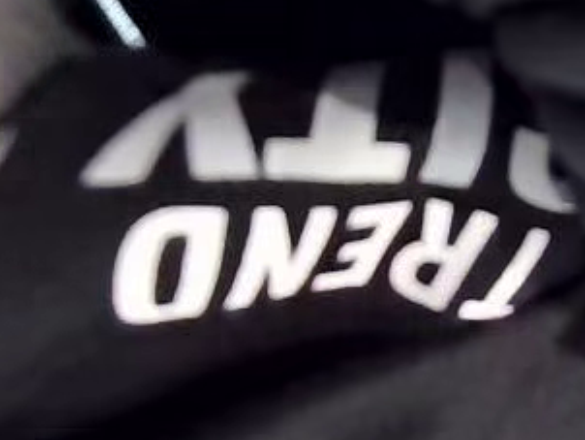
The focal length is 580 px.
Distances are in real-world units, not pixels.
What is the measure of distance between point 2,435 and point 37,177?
3.5cm

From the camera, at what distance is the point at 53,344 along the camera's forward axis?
0.085 m

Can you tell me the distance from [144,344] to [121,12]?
0.038 meters

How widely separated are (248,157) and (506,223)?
0.121 ft

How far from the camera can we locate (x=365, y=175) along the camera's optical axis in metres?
0.092

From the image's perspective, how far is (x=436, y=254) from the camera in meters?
0.073

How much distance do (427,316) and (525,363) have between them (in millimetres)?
18

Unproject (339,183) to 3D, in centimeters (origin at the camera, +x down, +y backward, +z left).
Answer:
(-0.6, -9.1, -0.7)

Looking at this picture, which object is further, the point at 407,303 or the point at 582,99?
the point at 407,303

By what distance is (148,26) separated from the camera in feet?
0.265

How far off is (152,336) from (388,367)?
0.093 ft

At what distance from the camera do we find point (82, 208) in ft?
0.276

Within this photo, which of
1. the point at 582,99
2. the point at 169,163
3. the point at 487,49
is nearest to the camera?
the point at 582,99

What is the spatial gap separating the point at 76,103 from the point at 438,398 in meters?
0.064

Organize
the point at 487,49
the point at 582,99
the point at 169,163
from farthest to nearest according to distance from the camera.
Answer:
the point at 487,49, the point at 169,163, the point at 582,99

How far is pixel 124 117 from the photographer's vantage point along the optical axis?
93 mm

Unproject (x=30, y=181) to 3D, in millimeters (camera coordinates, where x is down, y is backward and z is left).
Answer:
(-4, -88, 33)

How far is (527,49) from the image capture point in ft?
0.164

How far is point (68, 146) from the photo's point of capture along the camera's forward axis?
0.296 ft

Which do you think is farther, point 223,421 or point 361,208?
point 361,208

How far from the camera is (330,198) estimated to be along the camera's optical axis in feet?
0.296

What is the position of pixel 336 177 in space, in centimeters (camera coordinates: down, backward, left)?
(-0.6, -9.1, -0.7)

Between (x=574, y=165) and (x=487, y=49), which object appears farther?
(x=487, y=49)
